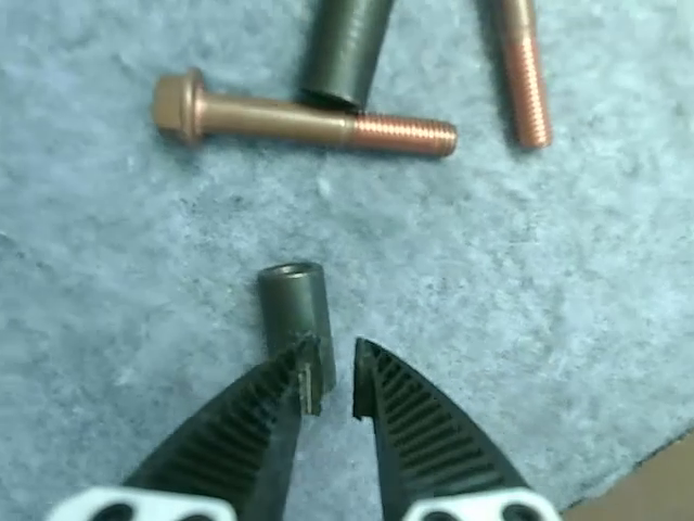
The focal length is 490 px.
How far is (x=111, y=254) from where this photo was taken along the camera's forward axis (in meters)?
0.14

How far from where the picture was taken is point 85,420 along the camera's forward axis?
0.478ft

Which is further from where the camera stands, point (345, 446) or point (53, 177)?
point (345, 446)

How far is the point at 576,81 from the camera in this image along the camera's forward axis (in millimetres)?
135

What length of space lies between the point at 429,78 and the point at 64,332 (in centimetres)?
12.5

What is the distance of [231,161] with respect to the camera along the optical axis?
0.13 meters

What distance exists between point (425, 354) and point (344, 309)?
2.8 cm

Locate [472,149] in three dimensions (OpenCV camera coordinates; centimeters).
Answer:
(3.2, -3.1, 13.7)

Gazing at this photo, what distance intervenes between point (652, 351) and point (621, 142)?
6.5 centimetres

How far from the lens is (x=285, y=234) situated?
0.454 ft

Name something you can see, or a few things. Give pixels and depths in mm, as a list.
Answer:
- sleeve (292, 310): 131 mm

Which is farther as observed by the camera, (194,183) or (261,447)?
(194,183)

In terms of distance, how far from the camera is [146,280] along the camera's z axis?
0.14m

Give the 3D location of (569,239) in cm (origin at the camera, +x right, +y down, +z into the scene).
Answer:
(6.2, -0.6, 14.4)

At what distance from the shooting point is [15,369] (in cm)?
14.1

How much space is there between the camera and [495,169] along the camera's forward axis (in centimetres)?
13.9
